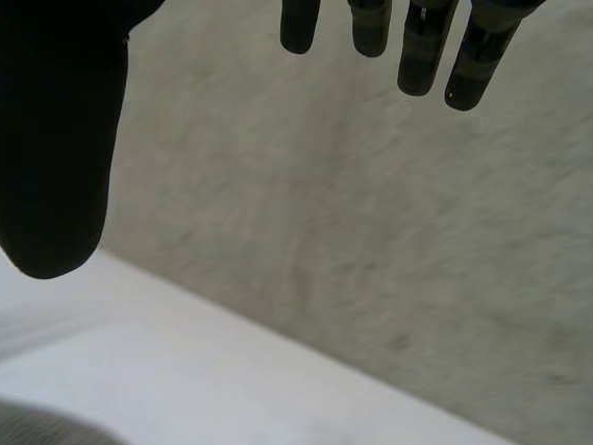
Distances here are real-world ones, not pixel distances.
| direct distance point (537, 168)–point (173, 441) | 54.5 centimeters |
| closest to lens, point (537, 168) or point (174, 30) | Point (537, 168) |
| point-to-point distance point (405, 268)–point (70, 301) | 50.4 centimeters |
| point (190, 43) minus point (173, 441) depth | 35.1 centimeters |
| camera range to point (70, 301) | 60.4 centimeters |
| dist point (174, 30) to point (190, 43) | 4.7 centimeters |
| viewer distance to point (283, 272) | 69.6 centimeters |
| viewer distance to point (405, 268) | 62.0 centimeters |
